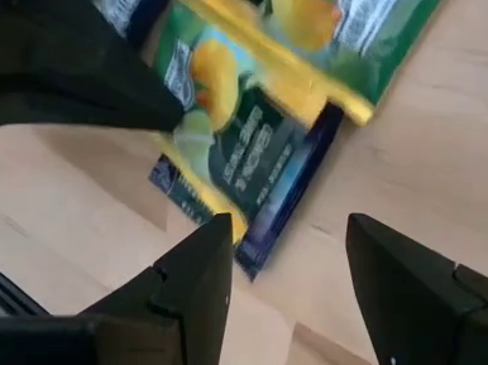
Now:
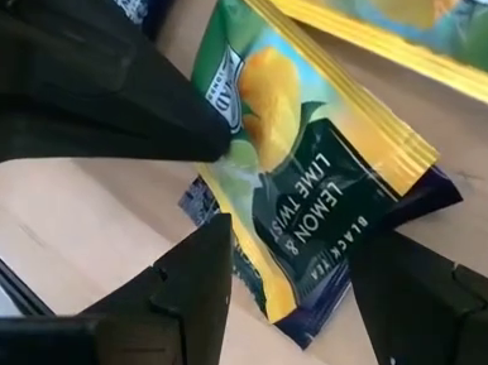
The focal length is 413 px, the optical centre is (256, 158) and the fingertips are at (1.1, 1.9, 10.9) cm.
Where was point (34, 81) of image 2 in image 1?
[34, 64]
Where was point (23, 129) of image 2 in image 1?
[21, 101]
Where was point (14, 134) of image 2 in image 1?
[14, 104]
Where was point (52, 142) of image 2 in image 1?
[43, 111]
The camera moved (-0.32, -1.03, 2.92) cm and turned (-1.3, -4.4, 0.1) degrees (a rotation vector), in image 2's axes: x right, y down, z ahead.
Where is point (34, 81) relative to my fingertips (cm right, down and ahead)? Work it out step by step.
In image 1: (34, 64)
Lens distortion: small
With the camera's turn undone = (34, 64) rotated by (1.3, 4.4, -0.1) degrees = (72, 58)
Shift in x = 72 - 34 = 38 px
Pixels from centre = 72 - 256 = -184 px
Depth = (focal length * move right - pixels from centre * move ahead) / shift = (413 * (-0.32) - (-184) * 2.92) / 38 = (-132.16 - (-537.28)) / 38 = 405.12 / 38 = 10.7 cm
Right of the camera = (x - centre x) * depth / focal length = (34 - 256) * 10.7 / 413 = -5.8 cm
Down from the camera = (y - centre y) * depth / focal length = (81 - 158) * 10.7 / 413 = -2.0 cm
Offset = (right, down, depth) - fingertips = (-5.8, -2.0, 10.7) - (1.1, 1.9, 10.9) = (-6.9, -3.9, -0.2) cm
Between the fingers? no
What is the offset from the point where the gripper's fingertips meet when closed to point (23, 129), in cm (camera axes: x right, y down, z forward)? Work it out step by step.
In image 1: (21, 101)
Lens distortion: small
With the camera's turn undone = (21, 101) rotated by (1.3, 4.4, -0.1) degrees = (61, 94)
Shift in x = 61 - 23 = 38 px
Pixels from centre = 61 - 256 = -195 px
Depth = (focal length * move right - pixels from centre * move ahead) / shift = (413 * (-0.32) - (-195) * 2.92) / 38 = (-132.16 - (-569.4)) / 38 = 437.24 / 38 = 11.5 cm
Right of the camera = (x - centre x) * depth / focal length = (23 - 256) * 11.5 / 413 = -6.5 cm
Down from the camera = (y - centre y) * depth / focal length = (129 - 158) * 11.5 / 413 = -0.8 cm
Offset = (right, down, depth) - fingertips = (-6.5, -0.8, 11.5) - (1.1, 1.9, 10.9) = (-7.6, -2.7, 0.6) cm
Between the fingers? no
